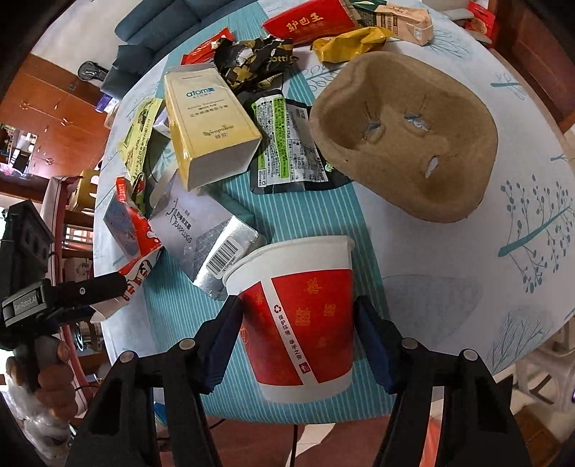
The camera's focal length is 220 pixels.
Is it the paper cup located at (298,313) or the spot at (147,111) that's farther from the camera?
spot at (147,111)

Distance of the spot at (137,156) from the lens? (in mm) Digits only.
188

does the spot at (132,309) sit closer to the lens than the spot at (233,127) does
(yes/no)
No.

